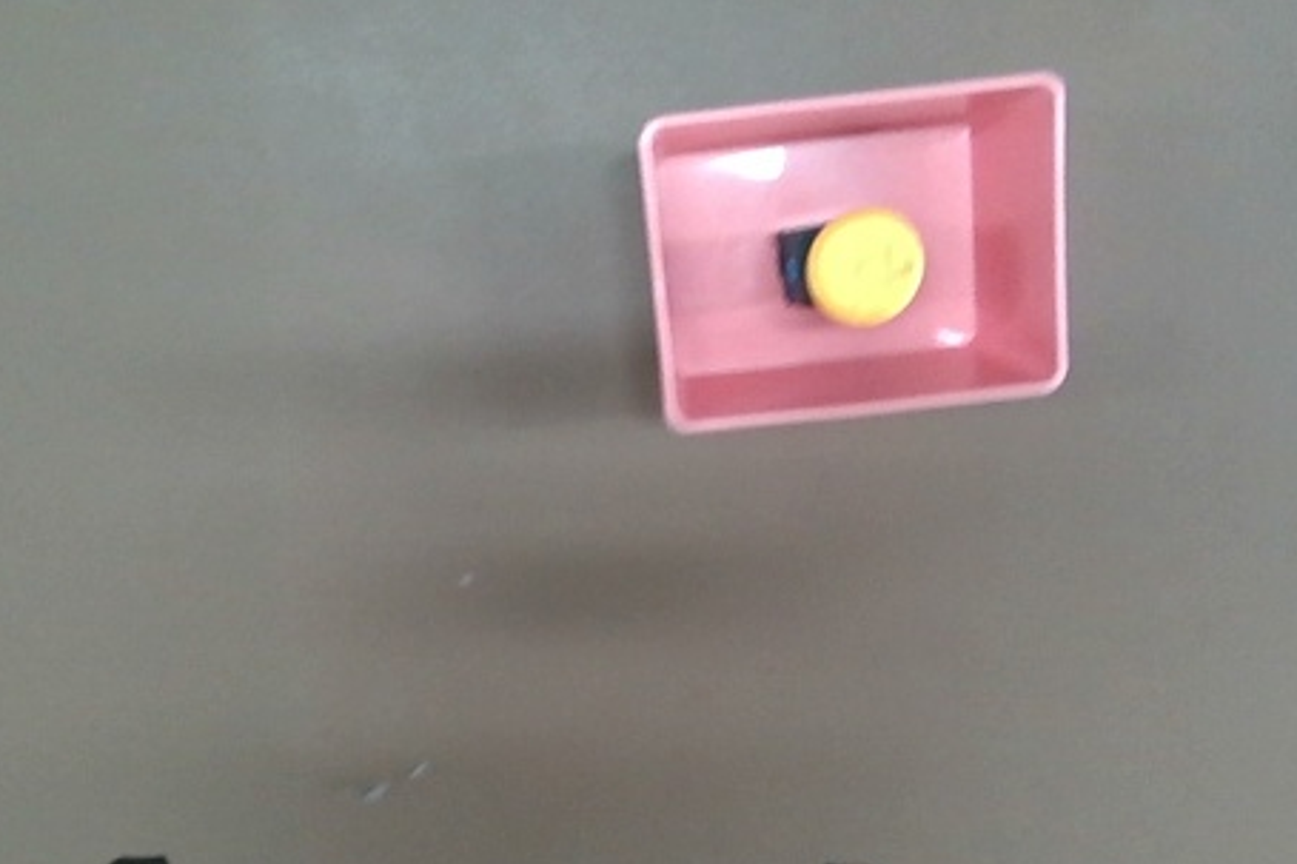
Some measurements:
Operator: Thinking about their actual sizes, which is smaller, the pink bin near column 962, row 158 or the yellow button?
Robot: The yellow button.
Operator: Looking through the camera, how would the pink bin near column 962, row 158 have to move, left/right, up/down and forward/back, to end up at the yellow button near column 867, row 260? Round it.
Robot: 6 cm left, 6 cm down, 7 cm back.
